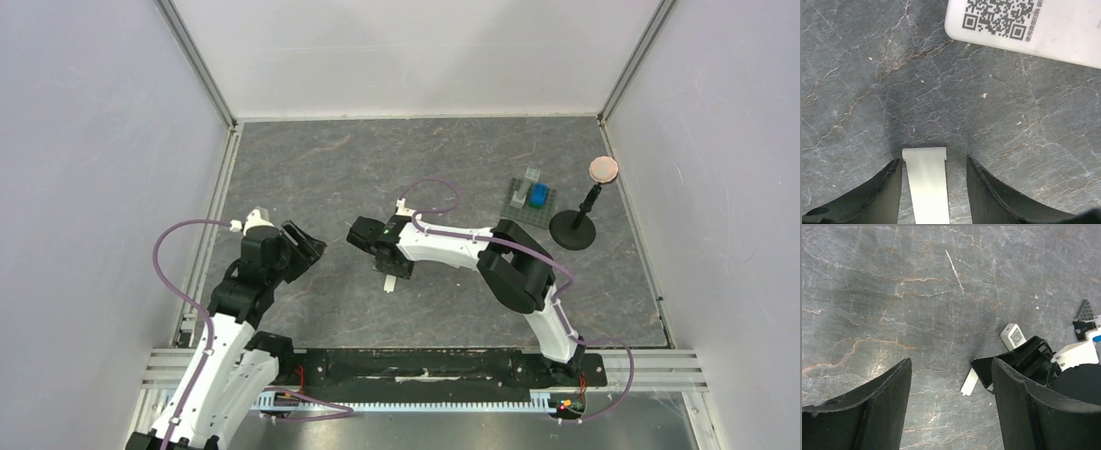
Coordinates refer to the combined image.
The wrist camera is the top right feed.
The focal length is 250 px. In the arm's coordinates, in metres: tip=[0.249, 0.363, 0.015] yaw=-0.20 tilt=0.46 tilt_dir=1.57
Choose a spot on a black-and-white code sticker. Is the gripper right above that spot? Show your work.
Black-and-white code sticker: pixel (1001, 17)
Going straight down, the gripper lands at: (934, 162)
Error right in the picture ≈ 0.030 m
Error up in the picture ≈ 0.080 m
Picture right, in the arm's axes = (cos(yaw), sin(yaw)) = (cos(-0.20), sin(-0.20)) = (0.980, -0.199)
Picture up, in the arm's axes = (-sin(yaw), cos(yaw)) = (0.199, 0.980)
Move = error right · picture right + error up · picture up = 0.030 · (0.980, -0.199) + 0.080 · (0.199, 0.980) = (0.045, 0.072) m
Goal = tip + move = (0.249, 0.363) + (0.045, 0.072) = (0.294, 0.435) m
Distance to move = √(0.045² + 0.072²) = 0.085 m
Lined up (within 0.02 m)? 0.085 ≥ 0.02, so no
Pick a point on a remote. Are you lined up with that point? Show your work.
Remote: pixel (1072, 34)
Going straight down, the gripper lands at: (934, 162)
Error right in the picture ≈ 0.057 m
Error up in the picture ≈ 0.074 m
Picture right, in the arm's axes = (cos(yaw), sin(yaw)) = (cos(-0.20), sin(-0.20)) = (0.980, -0.199)
Picture up, in the arm's axes = (-sin(yaw), cos(yaw)) = (0.199, 0.980)
Move = error right · picture right + error up · picture up = 0.057 · (0.980, -0.199) + 0.074 · (0.199, 0.980) = (0.071, 0.061) m
Goal = tip + move = (0.249, 0.363) + (0.071, 0.061) = (0.320, 0.424) m
Distance to move = √(0.071² + 0.061²) = 0.094 m
Lined up (within 0.02 m)? 0.094 ≥ 0.02, so no
